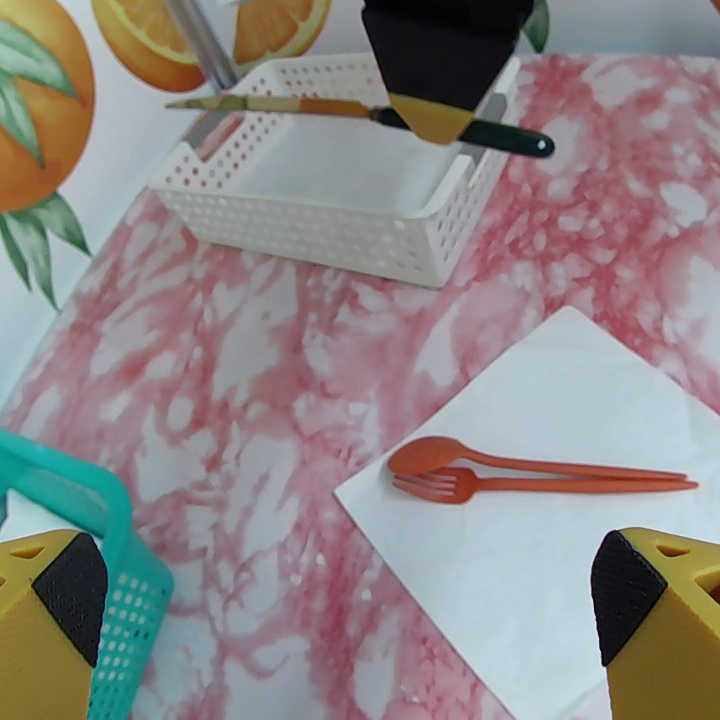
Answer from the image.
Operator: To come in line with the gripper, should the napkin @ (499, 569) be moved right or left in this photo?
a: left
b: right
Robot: a
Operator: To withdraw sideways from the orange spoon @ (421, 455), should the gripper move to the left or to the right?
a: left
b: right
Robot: a
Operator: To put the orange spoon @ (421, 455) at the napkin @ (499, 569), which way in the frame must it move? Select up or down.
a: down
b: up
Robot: a
